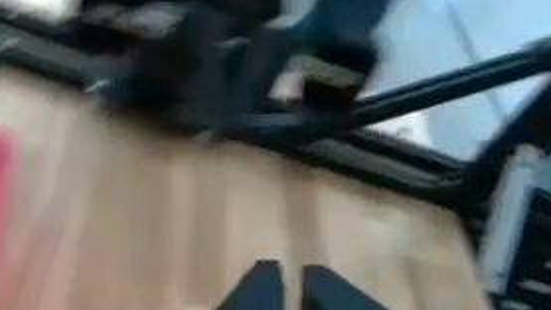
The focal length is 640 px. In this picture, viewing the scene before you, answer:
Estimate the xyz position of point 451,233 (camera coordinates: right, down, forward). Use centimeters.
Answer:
(19.3, 8.8, 71.5)

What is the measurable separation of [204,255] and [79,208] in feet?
0.35

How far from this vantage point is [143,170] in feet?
1.85

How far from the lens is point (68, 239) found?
1.554 ft

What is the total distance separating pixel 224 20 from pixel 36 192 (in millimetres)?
213

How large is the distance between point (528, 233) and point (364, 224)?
25.9 cm

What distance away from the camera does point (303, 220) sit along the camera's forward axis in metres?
0.61

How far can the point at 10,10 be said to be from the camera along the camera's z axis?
24.03 inches

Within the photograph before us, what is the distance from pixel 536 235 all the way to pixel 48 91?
59.1cm

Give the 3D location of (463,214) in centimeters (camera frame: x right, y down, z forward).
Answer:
(21.7, 7.0, 75.2)

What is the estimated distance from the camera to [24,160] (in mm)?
508

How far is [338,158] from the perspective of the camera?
0.69 meters

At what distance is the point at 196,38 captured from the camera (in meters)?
0.40

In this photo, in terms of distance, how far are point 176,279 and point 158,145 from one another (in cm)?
15.2

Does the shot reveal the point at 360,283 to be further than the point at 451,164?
No

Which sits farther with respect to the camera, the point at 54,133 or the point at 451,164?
the point at 451,164

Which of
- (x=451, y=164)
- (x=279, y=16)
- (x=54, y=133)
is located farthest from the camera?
(x=451, y=164)

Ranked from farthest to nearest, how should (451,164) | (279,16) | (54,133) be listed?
(451,164) > (54,133) > (279,16)

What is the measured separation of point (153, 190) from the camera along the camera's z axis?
1.807 ft

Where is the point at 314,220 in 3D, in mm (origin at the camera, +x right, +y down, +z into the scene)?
(37, 64, 623)

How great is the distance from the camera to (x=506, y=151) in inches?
28.24

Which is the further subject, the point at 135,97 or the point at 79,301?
the point at 135,97

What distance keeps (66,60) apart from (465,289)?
1.492 ft
